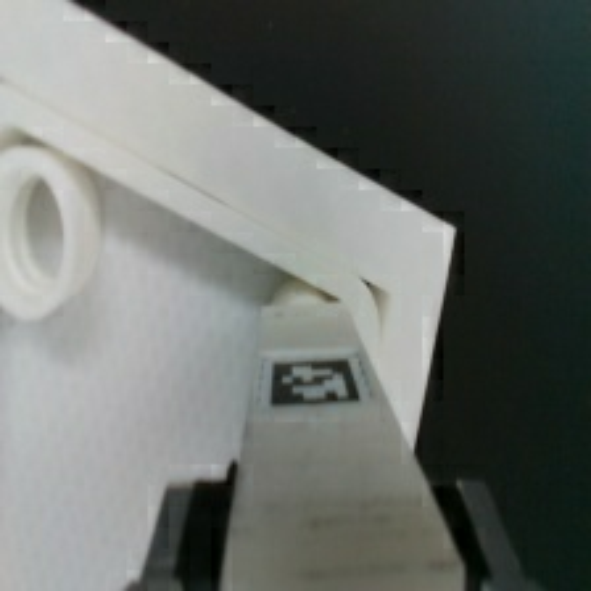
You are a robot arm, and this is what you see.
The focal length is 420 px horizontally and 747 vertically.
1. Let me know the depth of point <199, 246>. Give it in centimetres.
17.7 centimetres.
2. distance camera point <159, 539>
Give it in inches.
Approximately 3.0 inches.
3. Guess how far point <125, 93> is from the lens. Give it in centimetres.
Around 14.5 centimetres.
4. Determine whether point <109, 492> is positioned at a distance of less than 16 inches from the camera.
yes
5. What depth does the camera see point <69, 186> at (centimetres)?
15.0 centimetres, roughly.
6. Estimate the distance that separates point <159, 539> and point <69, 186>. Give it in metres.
Approximately 0.103 metres.
